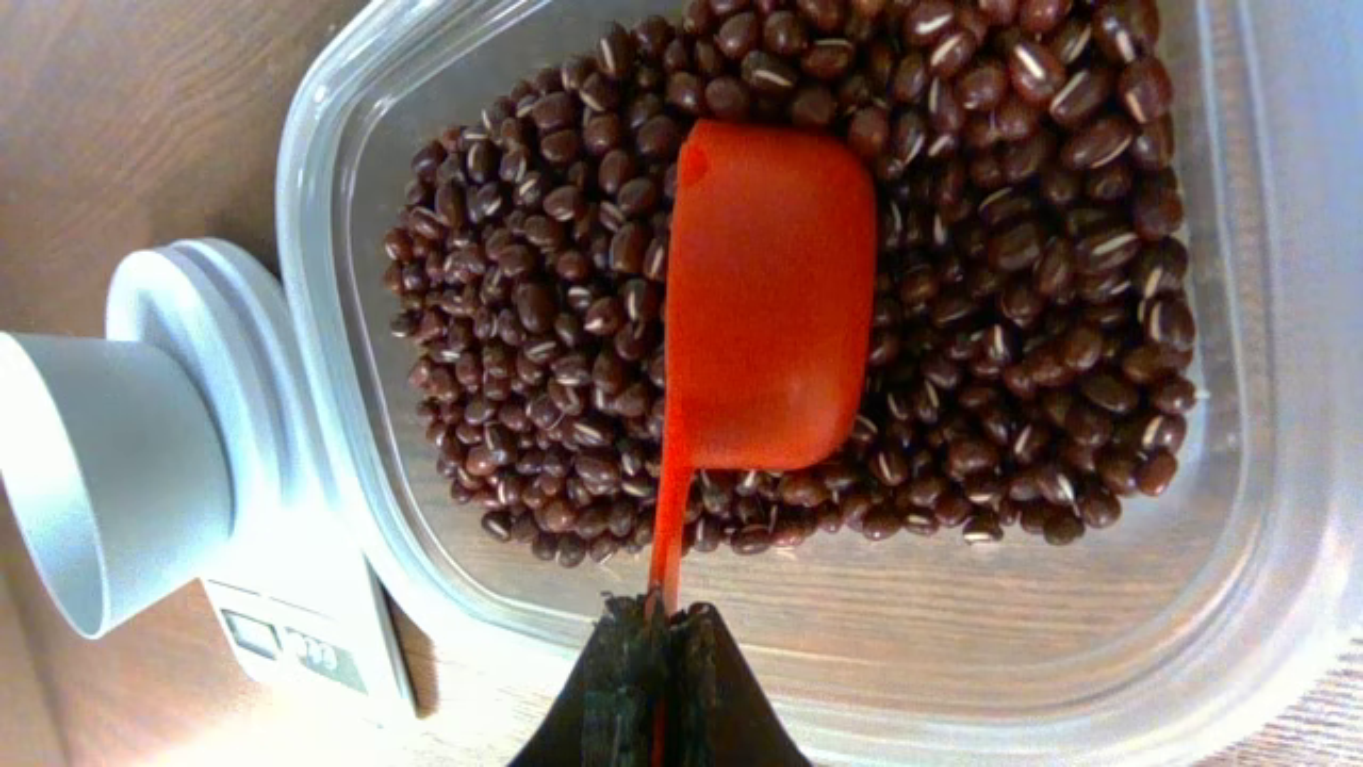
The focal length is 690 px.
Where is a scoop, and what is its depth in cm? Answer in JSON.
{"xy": [774, 211], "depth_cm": 9.4}
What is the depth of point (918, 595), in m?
0.15
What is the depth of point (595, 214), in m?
0.12
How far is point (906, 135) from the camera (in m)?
0.10
